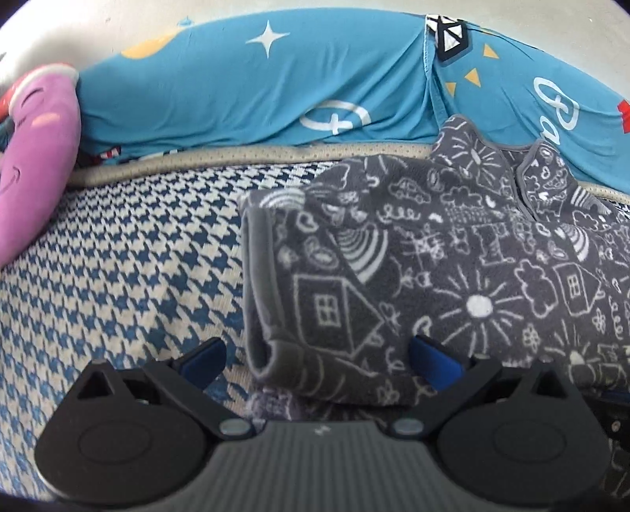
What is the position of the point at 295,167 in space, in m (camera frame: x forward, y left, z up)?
(0.286, 0.026, 0.105)

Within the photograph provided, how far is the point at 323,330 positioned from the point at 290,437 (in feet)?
0.203

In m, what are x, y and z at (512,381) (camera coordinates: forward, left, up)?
(0.074, -0.061, -0.035)

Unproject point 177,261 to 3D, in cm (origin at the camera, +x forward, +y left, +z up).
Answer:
(20.1, 10.8, 0.7)

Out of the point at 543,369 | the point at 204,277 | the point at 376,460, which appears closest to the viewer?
the point at 376,460

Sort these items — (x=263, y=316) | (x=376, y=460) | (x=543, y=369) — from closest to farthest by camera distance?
(x=376, y=460), (x=543, y=369), (x=263, y=316)

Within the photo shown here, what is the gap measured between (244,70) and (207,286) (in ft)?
0.829

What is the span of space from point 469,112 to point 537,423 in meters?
0.330

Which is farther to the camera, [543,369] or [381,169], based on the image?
[381,169]

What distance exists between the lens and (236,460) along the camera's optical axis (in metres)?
0.048

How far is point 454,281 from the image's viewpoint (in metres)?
0.159

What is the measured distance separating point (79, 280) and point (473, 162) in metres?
0.368

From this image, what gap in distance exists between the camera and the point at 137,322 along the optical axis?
0.168 metres

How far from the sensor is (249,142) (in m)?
0.307

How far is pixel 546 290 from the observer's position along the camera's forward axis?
0.469 feet

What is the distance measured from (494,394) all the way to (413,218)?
139 millimetres

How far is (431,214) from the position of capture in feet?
0.648

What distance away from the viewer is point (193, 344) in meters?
0.162

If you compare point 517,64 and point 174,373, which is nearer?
point 174,373

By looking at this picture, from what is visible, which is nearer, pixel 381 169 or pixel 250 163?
pixel 381 169

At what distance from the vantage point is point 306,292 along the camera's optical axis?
0.408 ft

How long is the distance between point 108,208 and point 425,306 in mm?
321

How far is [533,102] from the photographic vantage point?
0.798 ft
